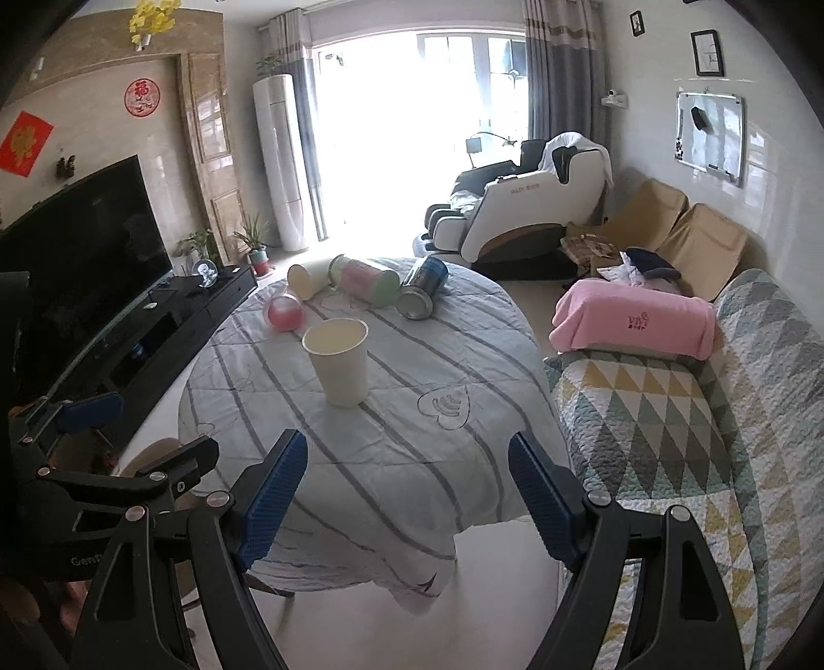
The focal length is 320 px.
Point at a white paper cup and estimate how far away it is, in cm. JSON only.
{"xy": [333, 338], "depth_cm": 36.2}
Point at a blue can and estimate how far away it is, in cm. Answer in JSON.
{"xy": [427, 275], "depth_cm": 49.2}
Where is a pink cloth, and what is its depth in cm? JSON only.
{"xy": [599, 313], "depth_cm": 80.2}
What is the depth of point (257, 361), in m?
0.443
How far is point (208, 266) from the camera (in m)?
1.759
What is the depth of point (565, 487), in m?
0.080
